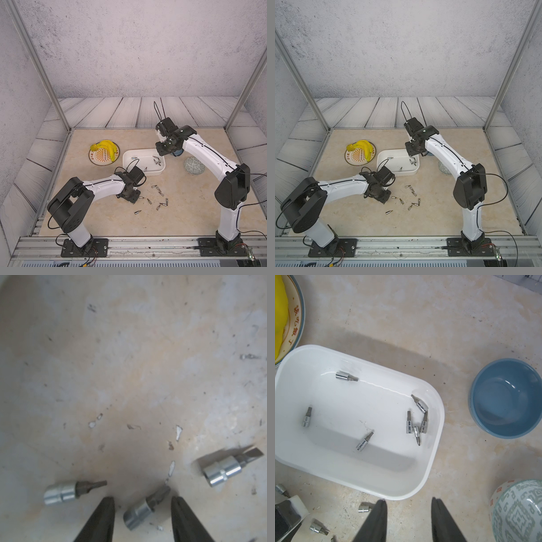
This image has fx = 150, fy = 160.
My camera shows the grey-patterned bowl located at (532,511); should I move up or down in this frame to point straight at it?
=> down
Report the distance the grey-patterned bowl located at (532,511) lies ahead of the fingertips along the gripper's heading. (in millimeters)
=> approx. 99 millimeters
side-to-side offset of the blue bowl located at (508,400) from fingertips
(in millimeters)
=> right by 176 millimeters
